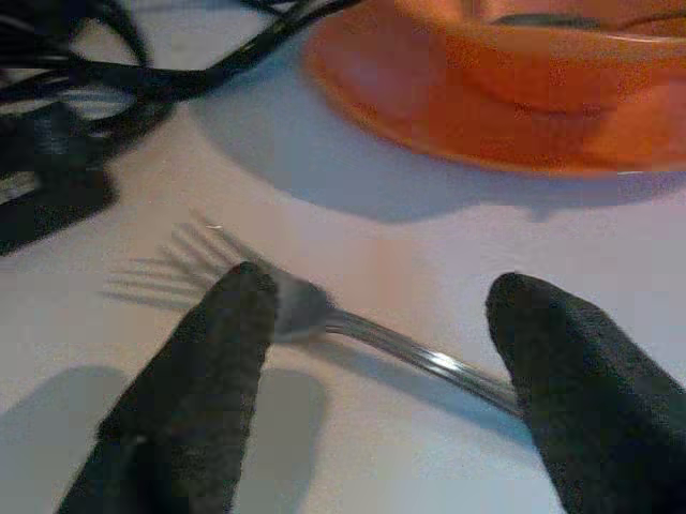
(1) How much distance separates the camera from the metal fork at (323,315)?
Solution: 15.3 centimetres
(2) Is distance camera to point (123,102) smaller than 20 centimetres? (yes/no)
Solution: no
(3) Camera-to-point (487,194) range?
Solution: 18.4 centimetres
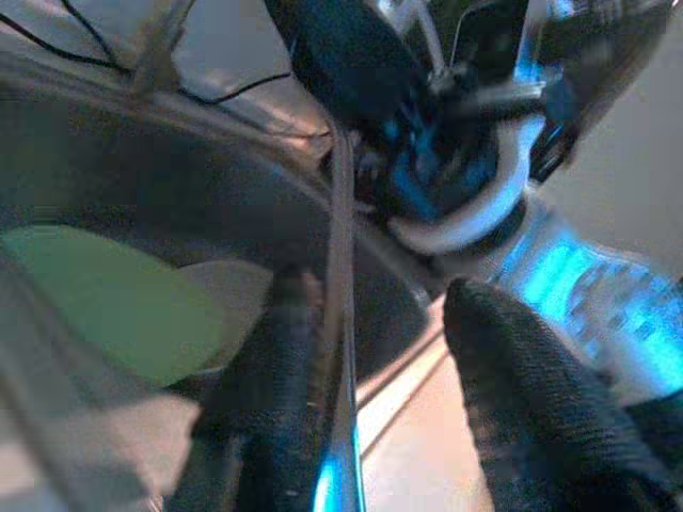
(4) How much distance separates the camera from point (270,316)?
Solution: 7.8 centimetres
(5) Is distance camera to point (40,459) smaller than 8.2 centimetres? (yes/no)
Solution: no
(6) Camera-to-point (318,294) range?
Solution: 8.7 centimetres
